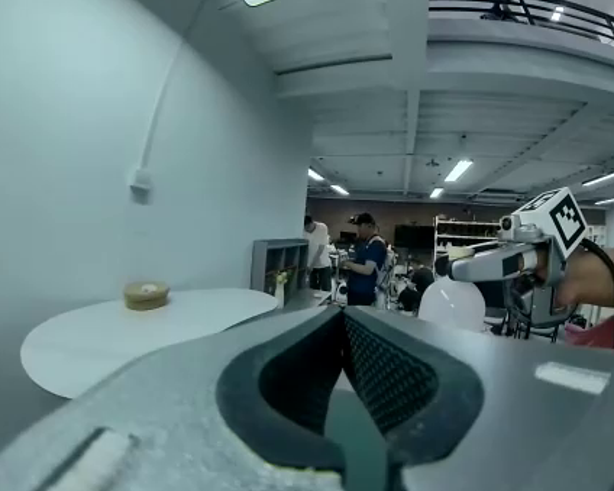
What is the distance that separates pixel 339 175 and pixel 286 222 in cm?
287.6

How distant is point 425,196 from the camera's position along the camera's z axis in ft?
15.860

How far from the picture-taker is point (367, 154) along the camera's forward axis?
130.70 inches

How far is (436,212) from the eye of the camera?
4.804 meters

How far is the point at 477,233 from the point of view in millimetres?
4626

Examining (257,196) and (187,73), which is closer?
(187,73)

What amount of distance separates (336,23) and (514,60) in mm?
1359

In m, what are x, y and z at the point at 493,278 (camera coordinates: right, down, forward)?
(0.191, 0.044, 0.184)

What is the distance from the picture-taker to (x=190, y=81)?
1024mm

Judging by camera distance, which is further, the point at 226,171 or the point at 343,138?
the point at 343,138

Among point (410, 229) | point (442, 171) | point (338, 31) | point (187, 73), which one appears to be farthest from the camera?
point (410, 229)

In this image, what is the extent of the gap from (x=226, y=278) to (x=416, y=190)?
481.2 centimetres

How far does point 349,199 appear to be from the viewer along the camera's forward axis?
535.6 cm

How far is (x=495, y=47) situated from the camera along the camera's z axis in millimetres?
815

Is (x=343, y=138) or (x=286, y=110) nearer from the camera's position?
(x=286, y=110)

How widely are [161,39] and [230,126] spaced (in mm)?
741

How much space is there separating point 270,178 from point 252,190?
290 mm

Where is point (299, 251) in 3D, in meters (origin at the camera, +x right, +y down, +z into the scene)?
(-0.090, 0.067, 2.476)

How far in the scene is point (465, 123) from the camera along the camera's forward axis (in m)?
2.027

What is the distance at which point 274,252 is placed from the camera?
2.008 m

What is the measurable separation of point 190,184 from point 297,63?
4.621 ft

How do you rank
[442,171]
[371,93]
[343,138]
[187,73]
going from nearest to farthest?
1. [187,73]
2. [371,93]
3. [343,138]
4. [442,171]

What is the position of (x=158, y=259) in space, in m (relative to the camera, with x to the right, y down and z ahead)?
(-0.823, 0.105, 1.134)
